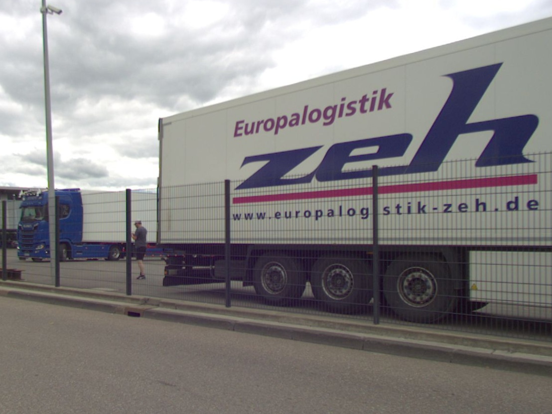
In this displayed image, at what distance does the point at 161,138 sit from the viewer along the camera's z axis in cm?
1126

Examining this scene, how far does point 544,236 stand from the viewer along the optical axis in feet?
22.8

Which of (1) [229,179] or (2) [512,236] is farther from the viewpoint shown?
(1) [229,179]

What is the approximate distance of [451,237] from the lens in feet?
24.9

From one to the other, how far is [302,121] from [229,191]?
2.00 m

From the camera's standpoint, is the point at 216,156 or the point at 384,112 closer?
the point at 384,112

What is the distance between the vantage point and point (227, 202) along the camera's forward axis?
8.18m

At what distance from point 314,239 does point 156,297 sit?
12.2ft

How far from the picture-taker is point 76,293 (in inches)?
401

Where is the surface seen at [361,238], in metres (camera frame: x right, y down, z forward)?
(1.35, 0.51, 8.33)

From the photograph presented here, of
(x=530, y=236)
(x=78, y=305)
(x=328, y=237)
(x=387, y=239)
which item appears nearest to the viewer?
(x=530, y=236)

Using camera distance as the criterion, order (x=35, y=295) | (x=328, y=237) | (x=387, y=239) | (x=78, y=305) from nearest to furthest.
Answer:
(x=387, y=239)
(x=328, y=237)
(x=78, y=305)
(x=35, y=295)

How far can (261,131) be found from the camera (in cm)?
960

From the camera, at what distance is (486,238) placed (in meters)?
7.33

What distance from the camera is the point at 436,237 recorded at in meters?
7.70

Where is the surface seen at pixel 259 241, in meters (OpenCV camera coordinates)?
(-0.32, 0.64, 9.61)

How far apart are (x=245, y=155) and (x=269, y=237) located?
1.66 m

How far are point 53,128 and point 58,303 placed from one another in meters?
4.74

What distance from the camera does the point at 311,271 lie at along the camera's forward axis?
30.1 feet

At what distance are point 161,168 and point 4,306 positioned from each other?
176 inches

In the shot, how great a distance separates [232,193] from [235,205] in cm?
35

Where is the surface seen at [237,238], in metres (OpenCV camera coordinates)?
(-0.77, 0.60, 9.82)
